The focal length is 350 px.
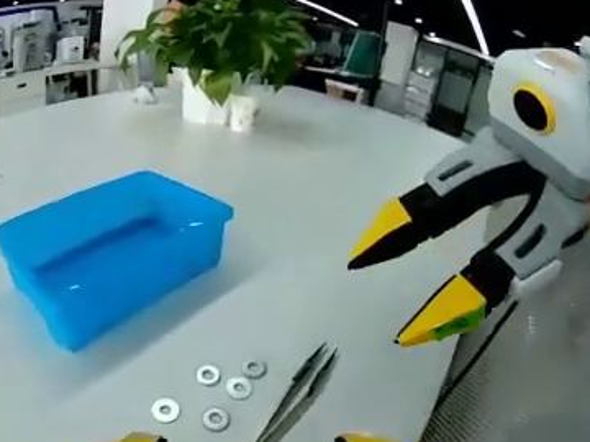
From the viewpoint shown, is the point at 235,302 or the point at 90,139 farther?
the point at 90,139

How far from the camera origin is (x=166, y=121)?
721mm

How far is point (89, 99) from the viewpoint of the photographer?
94.9 cm

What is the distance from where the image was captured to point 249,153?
596 millimetres

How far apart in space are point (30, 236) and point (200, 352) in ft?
0.57

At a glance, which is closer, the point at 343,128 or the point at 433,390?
the point at 433,390

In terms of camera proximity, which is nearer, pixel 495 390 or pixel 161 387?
pixel 161 387

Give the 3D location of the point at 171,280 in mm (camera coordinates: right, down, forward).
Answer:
(-92, 43, 245)

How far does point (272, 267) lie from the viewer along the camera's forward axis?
306 millimetres

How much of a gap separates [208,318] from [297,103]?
1.15m

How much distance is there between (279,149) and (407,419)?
1.740ft

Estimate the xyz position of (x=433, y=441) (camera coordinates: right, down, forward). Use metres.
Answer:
(0.098, 0.139, 0.183)

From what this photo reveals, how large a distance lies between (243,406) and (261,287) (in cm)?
11.5

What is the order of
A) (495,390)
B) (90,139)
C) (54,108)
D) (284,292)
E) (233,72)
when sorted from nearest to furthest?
(495,390) < (284,292) < (90,139) < (233,72) < (54,108)

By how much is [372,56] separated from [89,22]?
451.3cm

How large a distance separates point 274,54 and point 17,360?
650 millimetres

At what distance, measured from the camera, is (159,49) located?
62.6cm

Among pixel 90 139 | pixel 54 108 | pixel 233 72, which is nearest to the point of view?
pixel 90 139

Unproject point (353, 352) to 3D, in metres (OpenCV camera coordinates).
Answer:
(0.044, 0.093, 0.234)

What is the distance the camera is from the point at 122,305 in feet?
0.68

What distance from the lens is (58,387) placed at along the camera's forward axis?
152 millimetres

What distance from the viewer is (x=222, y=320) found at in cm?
23.6

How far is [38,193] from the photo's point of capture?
1.141 ft
